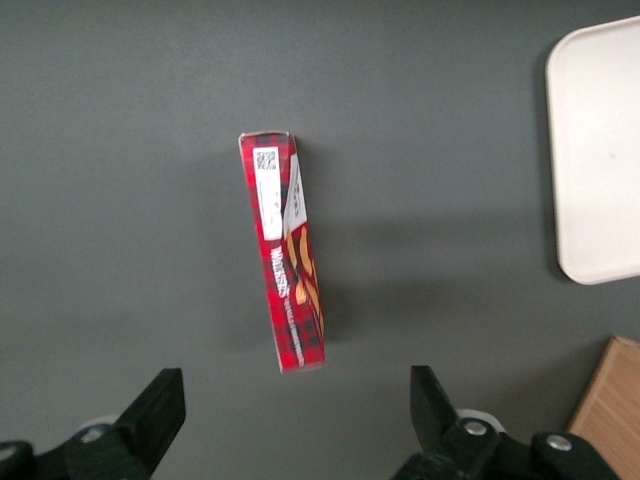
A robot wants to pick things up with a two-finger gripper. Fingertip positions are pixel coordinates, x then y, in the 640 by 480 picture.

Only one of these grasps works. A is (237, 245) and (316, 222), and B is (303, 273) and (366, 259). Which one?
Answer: A

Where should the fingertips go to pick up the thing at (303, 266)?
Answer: [[251, 267], [315, 254]]

